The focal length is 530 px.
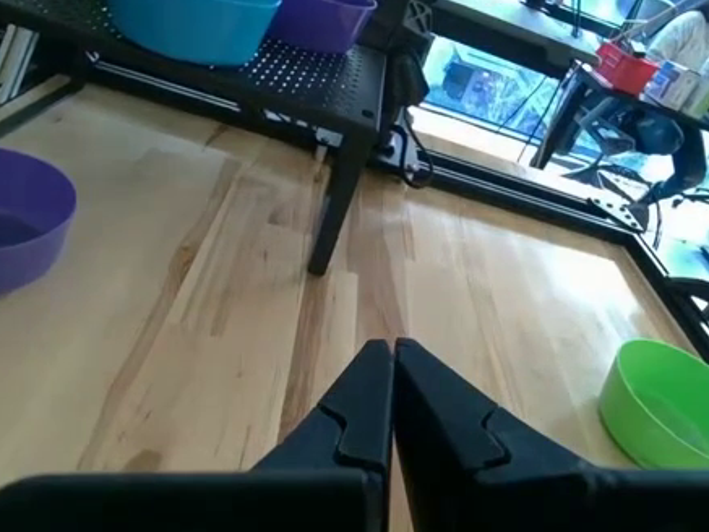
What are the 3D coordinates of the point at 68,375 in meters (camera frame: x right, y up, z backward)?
(-0.161, -0.062, -0.290)

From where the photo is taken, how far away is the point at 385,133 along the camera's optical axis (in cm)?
62.1

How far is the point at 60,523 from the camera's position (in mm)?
34

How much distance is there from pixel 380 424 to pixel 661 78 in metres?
2.54

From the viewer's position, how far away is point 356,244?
0.49 meters

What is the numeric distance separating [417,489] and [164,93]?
60.9 centimetres

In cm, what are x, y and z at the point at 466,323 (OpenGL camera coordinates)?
(9.5, -4.9, -45.0)

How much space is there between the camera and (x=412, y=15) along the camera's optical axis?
0.55 meters

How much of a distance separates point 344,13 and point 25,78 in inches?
13.39

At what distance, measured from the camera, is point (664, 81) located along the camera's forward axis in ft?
7.00

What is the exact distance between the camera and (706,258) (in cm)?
326.6

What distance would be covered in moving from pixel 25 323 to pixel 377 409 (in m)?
0.31

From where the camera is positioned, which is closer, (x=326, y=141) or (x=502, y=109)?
(x=326, y=141)

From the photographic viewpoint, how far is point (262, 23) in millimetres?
354

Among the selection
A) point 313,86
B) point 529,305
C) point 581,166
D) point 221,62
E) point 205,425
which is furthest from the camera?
point 581,166

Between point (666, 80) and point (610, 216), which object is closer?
point (610, 216)

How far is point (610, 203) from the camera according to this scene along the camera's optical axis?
762 millimetres

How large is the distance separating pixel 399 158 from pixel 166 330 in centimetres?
37.9

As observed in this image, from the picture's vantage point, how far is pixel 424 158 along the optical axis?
2.146 ft

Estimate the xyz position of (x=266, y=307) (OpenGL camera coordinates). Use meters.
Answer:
(-0.065, -0.031, -0.387)

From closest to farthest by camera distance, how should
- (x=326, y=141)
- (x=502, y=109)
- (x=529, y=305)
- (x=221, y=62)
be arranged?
(x=221, y=62), (x=529, y=305), (x=326, y=141), (x=502, y=109)

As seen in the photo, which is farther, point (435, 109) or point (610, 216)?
point (435, 109)

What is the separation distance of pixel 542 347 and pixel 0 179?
0.44m
